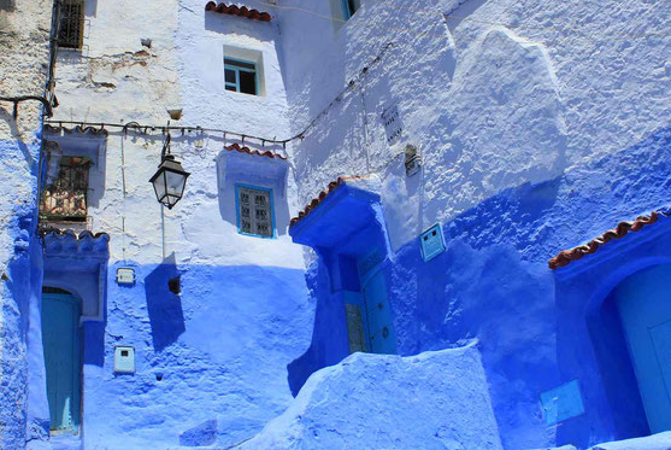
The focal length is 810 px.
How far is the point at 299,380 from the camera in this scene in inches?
461

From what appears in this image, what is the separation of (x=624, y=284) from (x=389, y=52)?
5.19 meters

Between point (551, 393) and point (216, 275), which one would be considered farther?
point (216, 275)

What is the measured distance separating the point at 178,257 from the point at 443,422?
4932 mm

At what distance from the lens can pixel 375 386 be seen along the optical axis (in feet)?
27.7

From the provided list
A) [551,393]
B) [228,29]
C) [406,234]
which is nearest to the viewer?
[551,393]

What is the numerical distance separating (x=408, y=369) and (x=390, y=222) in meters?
3.04

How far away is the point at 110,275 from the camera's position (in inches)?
447

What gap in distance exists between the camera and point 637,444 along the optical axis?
666 centimetres

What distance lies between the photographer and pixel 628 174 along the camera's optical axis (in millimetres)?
8692

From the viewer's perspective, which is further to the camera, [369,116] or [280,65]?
[280,65]

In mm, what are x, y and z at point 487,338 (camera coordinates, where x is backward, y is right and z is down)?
(-9558, 1751, 1311)

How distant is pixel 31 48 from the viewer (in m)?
6.05

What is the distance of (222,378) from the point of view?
1120cm

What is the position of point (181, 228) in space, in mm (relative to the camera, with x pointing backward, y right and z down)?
(-12140, -2347, 56)

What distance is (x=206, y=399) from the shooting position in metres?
11.0

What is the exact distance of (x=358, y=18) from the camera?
1318 cm

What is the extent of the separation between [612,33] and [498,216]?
2437mm

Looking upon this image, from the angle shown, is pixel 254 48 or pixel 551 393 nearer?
pixel 551 393

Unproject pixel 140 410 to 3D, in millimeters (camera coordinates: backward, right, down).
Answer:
(-10562, -2578, 2451)

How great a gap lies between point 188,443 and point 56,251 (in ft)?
10.3

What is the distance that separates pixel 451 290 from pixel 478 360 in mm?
1000

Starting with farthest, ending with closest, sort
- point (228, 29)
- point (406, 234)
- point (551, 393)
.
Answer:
point (228, 29)
point (406, 234)
point (551, 393)
